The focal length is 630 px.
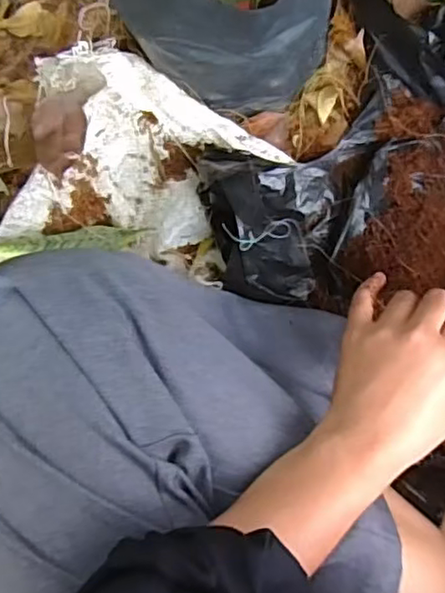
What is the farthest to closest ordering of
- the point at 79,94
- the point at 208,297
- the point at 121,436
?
the point at 79,94 > the point at 208,297 > the point at 121,436

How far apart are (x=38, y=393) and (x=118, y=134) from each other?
0.265 m

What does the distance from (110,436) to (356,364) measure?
149 mm

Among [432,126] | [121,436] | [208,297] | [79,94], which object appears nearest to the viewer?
[121,436]

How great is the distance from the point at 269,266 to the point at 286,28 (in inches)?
6.80

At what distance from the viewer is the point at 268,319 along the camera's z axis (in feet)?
1.548

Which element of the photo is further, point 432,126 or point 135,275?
point 432,126

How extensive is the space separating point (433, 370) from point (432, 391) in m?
0.012

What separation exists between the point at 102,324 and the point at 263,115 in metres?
0.251

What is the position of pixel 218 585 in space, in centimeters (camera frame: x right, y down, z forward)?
(-0.1, 13.3, 30.6)

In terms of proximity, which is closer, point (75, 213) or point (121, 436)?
point (121, 436)

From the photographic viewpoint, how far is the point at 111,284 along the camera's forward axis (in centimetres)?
37.0

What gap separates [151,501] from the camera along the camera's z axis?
35.8 cm

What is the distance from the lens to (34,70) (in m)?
0.571

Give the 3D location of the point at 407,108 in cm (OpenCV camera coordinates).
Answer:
(15.5, -15.8, 50.6)

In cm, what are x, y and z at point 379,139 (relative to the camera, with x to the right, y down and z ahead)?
(13.2, -13.3, 51.0)

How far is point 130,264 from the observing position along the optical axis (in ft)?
1.325

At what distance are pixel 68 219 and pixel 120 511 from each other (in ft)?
0.881

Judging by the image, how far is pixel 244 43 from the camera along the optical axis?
417mm

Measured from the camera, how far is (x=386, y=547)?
0.387 metres

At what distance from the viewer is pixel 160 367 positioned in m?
0.357

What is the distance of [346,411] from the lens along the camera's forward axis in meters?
0.370
